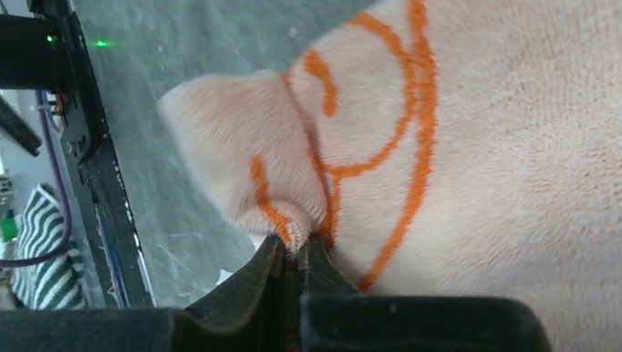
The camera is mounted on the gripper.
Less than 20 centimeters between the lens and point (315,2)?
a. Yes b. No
a
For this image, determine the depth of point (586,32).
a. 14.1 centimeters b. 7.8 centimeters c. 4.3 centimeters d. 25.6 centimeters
b
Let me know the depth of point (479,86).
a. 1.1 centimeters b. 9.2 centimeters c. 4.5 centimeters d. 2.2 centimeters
b
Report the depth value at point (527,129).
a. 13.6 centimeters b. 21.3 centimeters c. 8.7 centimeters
c
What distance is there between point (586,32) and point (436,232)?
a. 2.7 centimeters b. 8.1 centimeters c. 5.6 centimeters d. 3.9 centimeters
c
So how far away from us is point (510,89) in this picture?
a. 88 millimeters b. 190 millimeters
a
